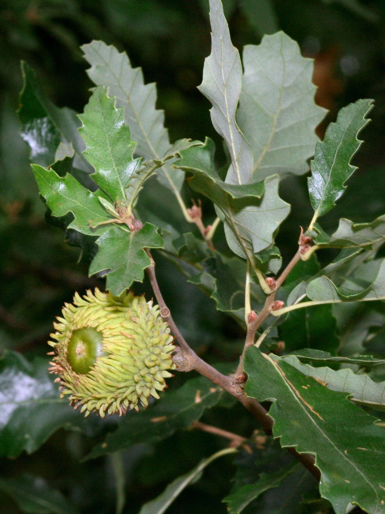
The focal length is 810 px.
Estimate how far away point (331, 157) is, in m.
0.231
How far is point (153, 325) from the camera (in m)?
0.231
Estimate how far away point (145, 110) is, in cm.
28.5
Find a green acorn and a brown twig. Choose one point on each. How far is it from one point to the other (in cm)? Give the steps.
Green acorn: at (111, 352), depth ≈ 22.7 cm
Brown twig: at (215, 376), depth ≈ 23.2 cm
Difference in the image plane ≈ 3.0 cm
Depth difference = 23.2 − 22.7 = 0.5 cm
Distance = √(difference in the image plane² + depth difference²) = √(3.0² + 0.5²) = 3.0 cm
